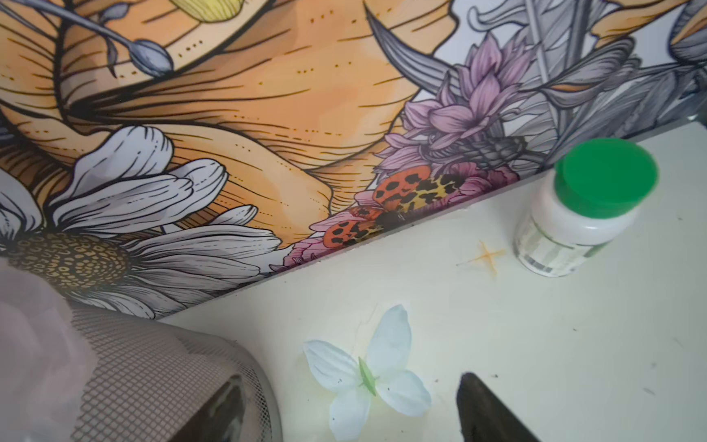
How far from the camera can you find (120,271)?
25.4 centimetres

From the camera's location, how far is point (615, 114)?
0.799 feet

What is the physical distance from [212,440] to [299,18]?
0.501 ft

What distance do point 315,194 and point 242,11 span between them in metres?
0.131

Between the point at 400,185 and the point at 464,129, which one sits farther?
the point at 400,185

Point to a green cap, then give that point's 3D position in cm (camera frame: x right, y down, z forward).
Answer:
[580, 211], at (12.5, -0.5, 15.2)

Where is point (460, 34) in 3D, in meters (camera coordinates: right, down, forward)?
(0.059, -0.096, 0.154)

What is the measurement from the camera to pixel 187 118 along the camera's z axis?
15.4 cm

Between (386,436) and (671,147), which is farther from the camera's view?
(671,147)

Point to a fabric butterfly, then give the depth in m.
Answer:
[364,376], 0.237 m

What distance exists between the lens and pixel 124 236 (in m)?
0.217

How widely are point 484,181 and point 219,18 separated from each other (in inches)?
9.96

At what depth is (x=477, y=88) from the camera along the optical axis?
186mm

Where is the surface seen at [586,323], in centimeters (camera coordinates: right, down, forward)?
(17.5, 7.2, 20.4)

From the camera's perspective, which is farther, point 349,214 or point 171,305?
point 171,305

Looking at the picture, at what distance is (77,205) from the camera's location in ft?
0.597

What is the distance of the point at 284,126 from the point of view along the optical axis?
17.4 cm

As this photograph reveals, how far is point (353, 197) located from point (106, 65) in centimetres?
17.5

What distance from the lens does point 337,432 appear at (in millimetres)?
225
